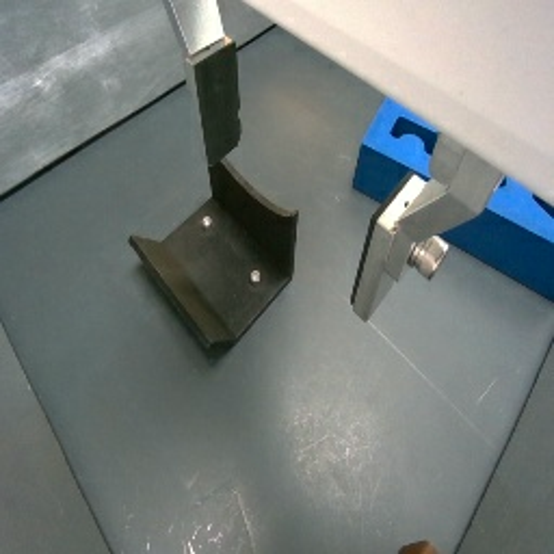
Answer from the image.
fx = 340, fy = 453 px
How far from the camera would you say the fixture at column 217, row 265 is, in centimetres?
34.2 centimeters
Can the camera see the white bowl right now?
no
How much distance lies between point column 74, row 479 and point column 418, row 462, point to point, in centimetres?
26.9 centimeters
